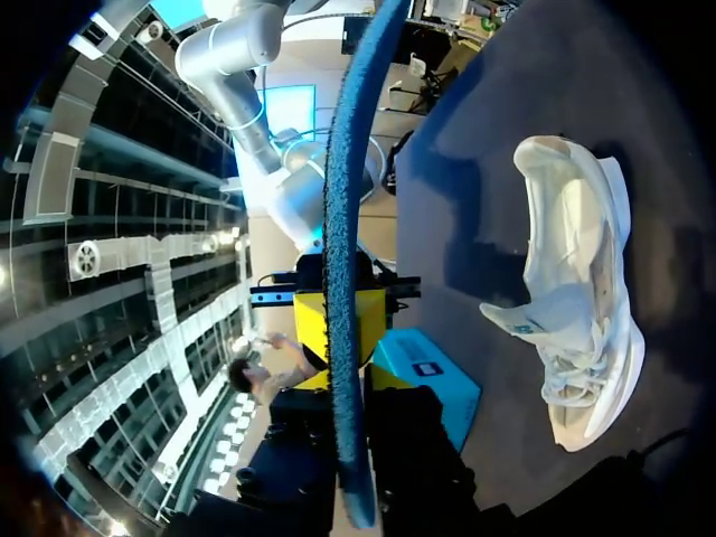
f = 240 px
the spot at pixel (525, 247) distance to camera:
10.5 inches.
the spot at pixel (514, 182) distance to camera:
10.9 inches.
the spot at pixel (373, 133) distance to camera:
75.0 inches.
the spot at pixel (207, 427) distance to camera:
147.7 inches.
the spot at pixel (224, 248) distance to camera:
223.6 inches.
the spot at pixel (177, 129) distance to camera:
126.6 inches.
